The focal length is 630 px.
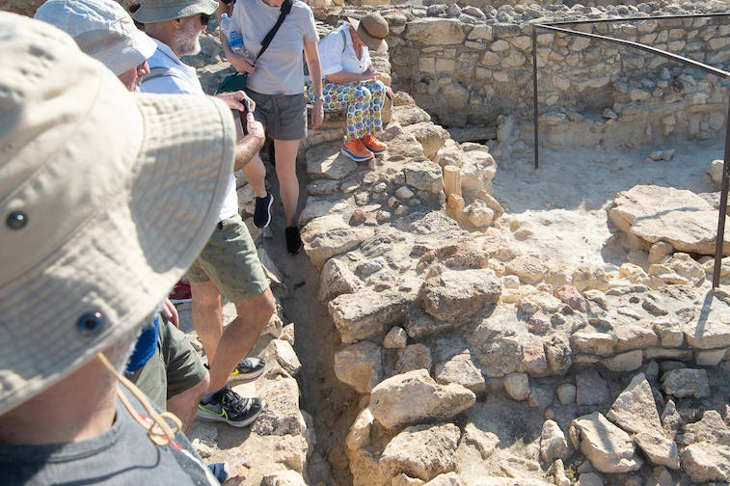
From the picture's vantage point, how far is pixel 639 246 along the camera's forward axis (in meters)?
5.46

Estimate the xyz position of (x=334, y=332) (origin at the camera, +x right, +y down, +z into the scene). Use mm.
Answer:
(-161, 531, 3911)

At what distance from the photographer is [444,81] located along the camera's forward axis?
763 cm

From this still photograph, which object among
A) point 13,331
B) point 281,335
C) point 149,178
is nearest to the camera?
point 13,331

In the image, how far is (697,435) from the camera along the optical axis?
3.07 meters

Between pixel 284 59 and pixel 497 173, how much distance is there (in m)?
3.63

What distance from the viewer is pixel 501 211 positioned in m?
5.68

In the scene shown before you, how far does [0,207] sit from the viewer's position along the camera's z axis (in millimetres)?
954

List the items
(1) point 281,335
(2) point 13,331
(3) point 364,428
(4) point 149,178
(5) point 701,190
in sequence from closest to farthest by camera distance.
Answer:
(2) point 13,331
(4) point 149,178
(3) point 364,428
(1) point 281,335
(5) point 701,190

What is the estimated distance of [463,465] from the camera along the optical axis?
3004 mm

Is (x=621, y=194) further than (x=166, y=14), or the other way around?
(x=621, y=194)

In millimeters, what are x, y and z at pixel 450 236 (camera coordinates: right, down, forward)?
(620, -47, 4404)

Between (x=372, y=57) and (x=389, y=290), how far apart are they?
11.0ft

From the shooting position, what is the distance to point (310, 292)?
4363 mm

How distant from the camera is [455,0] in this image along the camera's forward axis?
1229cm

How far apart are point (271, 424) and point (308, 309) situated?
112 cm

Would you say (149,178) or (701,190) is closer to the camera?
(149,178)

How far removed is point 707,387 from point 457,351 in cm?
140

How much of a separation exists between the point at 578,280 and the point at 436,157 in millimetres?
1795

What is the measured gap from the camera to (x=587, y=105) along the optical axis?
7.76m

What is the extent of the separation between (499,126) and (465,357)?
483cm

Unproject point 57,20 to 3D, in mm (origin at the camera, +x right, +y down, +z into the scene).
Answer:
(-1139, -848, 2570)

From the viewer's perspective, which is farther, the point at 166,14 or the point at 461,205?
the point at 461,205
